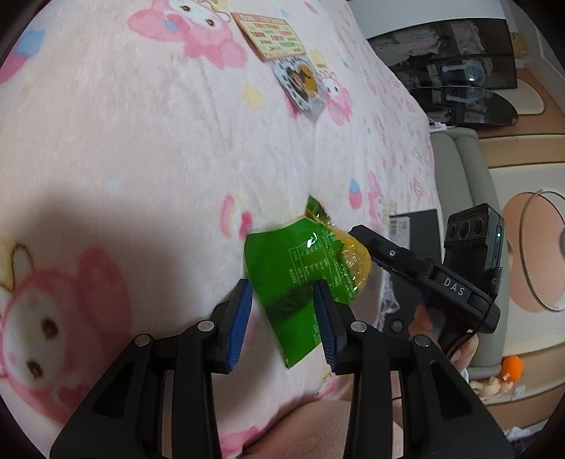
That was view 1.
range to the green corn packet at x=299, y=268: 125mm
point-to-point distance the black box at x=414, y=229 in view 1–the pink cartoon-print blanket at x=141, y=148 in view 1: 391mm
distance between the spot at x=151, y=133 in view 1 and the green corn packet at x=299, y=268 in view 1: 103mm
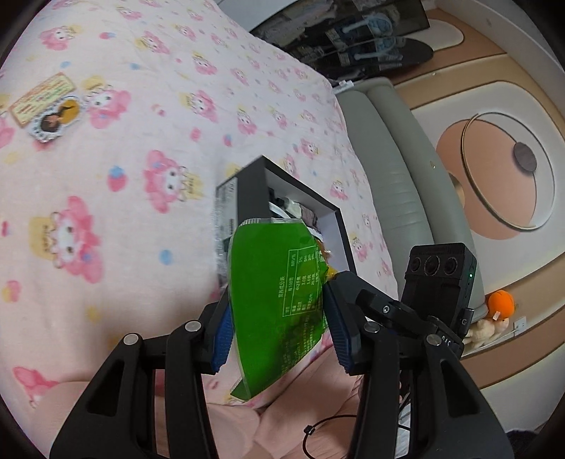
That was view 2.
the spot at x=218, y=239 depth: 317mm
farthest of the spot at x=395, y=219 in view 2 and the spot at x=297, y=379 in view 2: the spot at x=395, y=219 in view 2
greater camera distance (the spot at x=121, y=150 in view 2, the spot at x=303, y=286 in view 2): the spot at x=121, y=150 in view 2
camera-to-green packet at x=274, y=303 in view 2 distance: 106mm
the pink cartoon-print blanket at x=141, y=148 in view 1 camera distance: 67mm
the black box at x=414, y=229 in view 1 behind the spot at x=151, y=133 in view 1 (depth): 260mm
